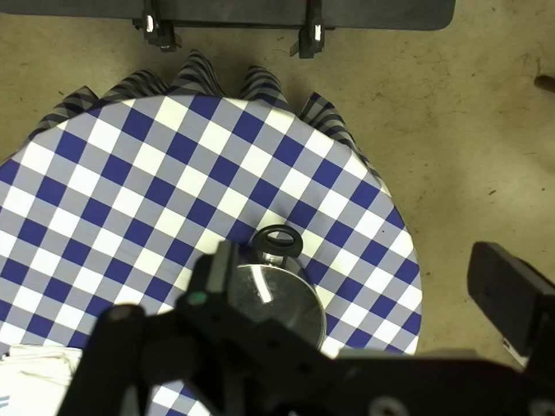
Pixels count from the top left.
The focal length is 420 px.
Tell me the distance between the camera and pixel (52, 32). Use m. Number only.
1.290

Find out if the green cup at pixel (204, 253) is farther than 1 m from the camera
not in view

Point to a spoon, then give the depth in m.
spoon not found

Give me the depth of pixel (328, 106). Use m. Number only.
1.031

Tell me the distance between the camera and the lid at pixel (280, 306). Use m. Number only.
0.779

